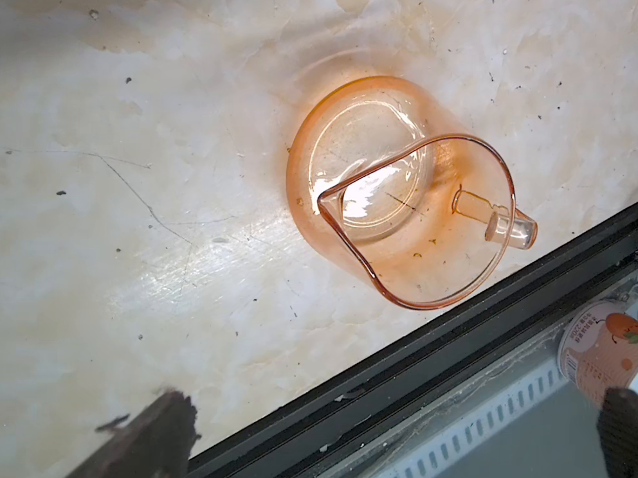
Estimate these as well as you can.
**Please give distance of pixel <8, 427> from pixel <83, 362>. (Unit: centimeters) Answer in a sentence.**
That's roughly 4.3 centimeters.

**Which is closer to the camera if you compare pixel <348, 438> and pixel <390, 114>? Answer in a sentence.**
Pixel <390, 114> is closest.

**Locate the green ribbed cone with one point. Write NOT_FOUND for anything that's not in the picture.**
NOT_FOUND

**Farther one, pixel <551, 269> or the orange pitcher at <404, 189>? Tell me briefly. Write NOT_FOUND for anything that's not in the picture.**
Probably pixel <551, 269>.

